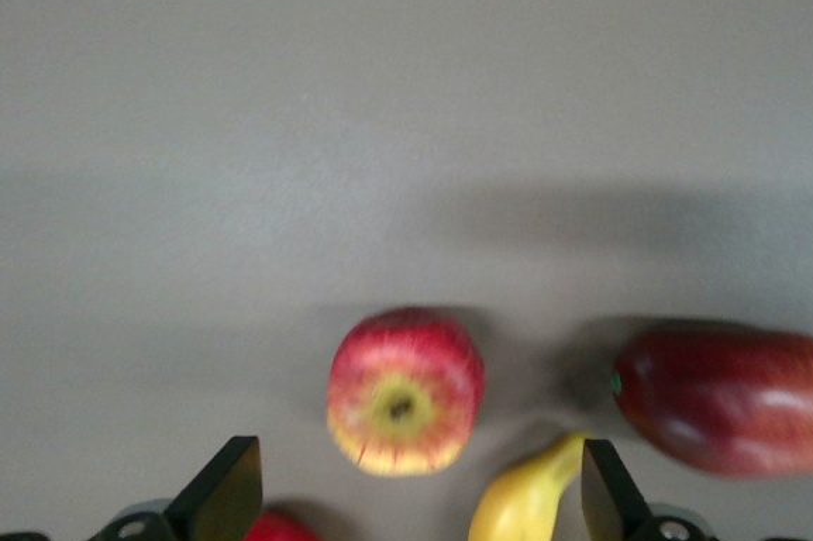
<question>Which side of the apple seen at (x=406, y=392), right or left in the camera view, faces away from the banana seen at (x=529, y=531)?</question>
<answer>Left</answer>
<question>Turning the image 90 degrees counterclockwise, in which half would the banana seen at (x=529, y=531) land, bottom or top?</question>
<answer>Top</answer>
<question>Which of the apple seen at (x=406, y=392) or the banana seen at (x=529, y=531) survives longer if the picture is cropped downward from its top?</question>
<answer>The banana</answer>
